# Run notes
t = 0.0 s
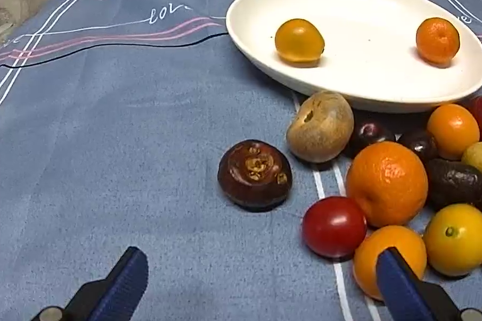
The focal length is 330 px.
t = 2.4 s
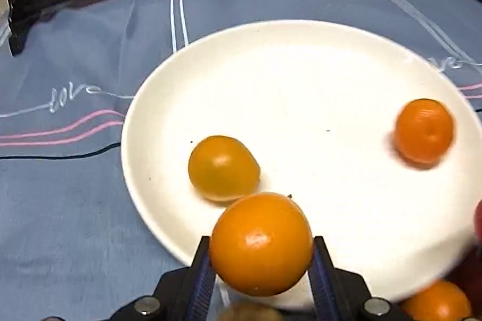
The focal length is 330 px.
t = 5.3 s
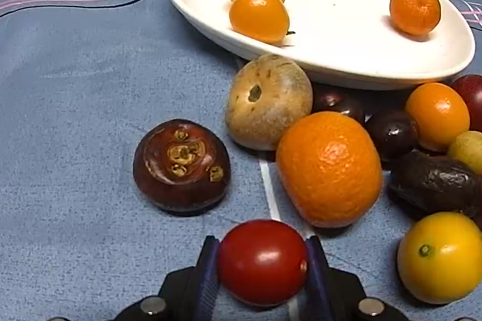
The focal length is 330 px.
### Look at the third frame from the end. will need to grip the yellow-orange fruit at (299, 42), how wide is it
Approx. 0.042 m

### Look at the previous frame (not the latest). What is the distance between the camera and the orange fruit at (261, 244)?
Approx. 0.099 m

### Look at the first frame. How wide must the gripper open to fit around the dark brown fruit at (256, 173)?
Approx. 0.042 m

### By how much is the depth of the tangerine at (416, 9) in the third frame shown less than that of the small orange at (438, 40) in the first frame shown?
0.038 m

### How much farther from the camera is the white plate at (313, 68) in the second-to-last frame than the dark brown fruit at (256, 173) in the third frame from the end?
0.104 m

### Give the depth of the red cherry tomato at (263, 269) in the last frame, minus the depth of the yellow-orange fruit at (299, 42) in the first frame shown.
-0.154 m

